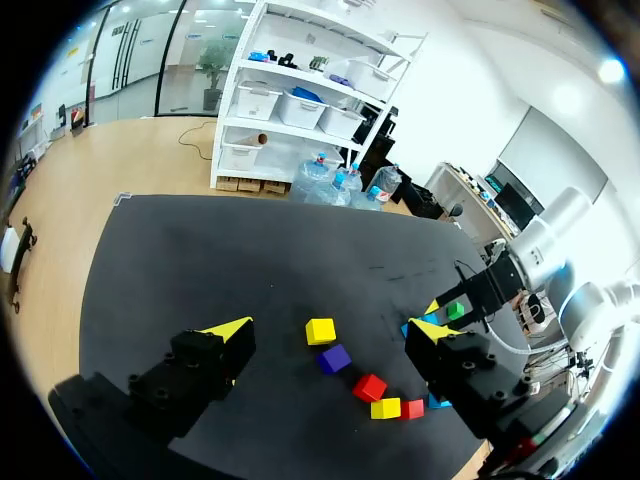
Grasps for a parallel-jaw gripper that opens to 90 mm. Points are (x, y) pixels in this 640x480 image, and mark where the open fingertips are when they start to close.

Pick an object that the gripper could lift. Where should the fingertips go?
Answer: [[308, 375], [350, 348]]

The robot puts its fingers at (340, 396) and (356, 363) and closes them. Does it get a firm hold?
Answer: No

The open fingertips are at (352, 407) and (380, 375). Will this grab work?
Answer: Yes

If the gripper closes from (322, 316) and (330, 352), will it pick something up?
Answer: No

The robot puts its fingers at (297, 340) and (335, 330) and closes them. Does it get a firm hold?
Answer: Yes

